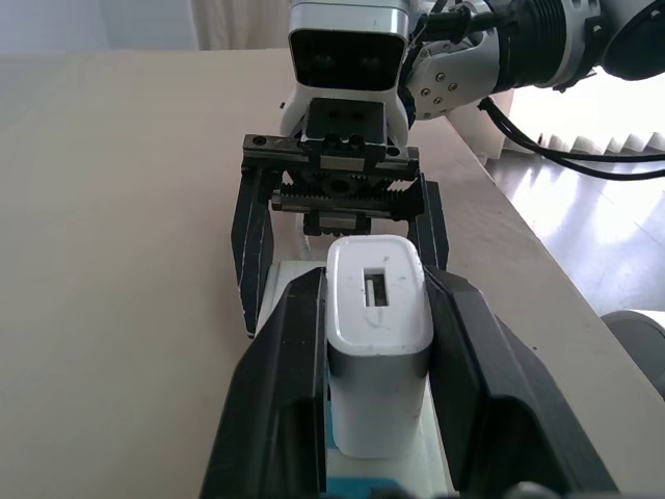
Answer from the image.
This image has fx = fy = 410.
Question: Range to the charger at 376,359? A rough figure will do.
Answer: 0.08 m

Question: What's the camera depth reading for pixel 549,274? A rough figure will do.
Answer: 0.22 m

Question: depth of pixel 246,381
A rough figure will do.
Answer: 0.06 m

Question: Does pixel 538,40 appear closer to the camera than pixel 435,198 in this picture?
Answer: no

